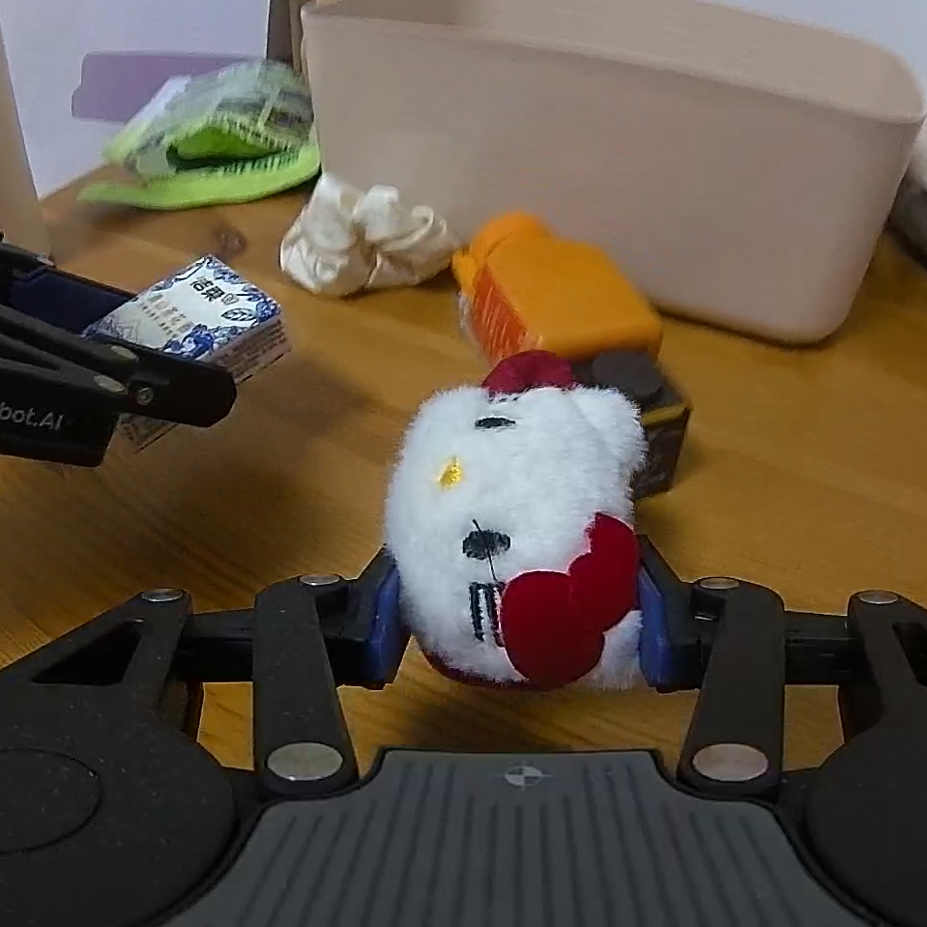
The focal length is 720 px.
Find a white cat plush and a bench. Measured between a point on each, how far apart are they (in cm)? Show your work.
White cat plush: pixel (516, 521), depth ≈ 11.3 cm
Bench: pixel (864, 482), depth ≈ 25.3 cm
Difference in the image plane ≈ 13.3 cm
Depth difference = 25.3 − 11.3 = 14.0 cm
Total distance = √(difference in the image plane² + depth difference²) = √(13.3² + 14.0²) = 19.3 cm
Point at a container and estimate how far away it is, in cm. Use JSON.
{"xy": [603, 144], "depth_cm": 27.6}
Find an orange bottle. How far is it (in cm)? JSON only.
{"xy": [555, 299], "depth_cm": 24.1}
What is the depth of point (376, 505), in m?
0.23
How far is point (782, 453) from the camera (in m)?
0.26
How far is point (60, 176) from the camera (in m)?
0.88
